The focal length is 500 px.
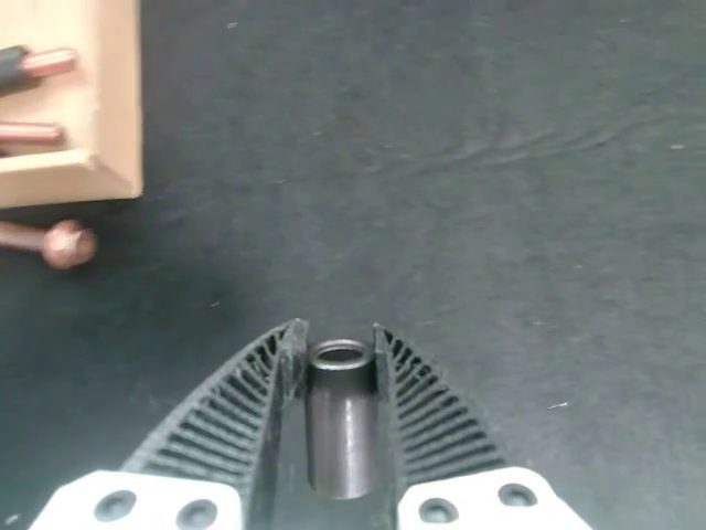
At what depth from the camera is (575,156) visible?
22.9 cm

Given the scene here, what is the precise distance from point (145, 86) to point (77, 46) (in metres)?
0.039

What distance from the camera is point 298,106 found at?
0.781 ft

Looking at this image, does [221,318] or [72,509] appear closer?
[72,509]

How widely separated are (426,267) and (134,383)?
135 millimetres

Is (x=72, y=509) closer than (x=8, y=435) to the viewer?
Yes

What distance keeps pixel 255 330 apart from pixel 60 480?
10.0cm

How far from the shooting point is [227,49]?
9.65 inches

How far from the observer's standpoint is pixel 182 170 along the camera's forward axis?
0.232 meters

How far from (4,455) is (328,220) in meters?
0.169

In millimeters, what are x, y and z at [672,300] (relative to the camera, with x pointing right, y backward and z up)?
(131, -213, -15)

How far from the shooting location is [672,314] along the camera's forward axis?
0.694 ft

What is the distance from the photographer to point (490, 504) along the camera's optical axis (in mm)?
76

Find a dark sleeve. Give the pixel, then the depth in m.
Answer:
(340, 414), 0.125 m

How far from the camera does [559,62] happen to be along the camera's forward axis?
24.0 centimetres

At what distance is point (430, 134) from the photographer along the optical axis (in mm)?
233

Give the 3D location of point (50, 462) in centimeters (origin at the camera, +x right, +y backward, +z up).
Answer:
(-13.1, -20.8, -8.2)
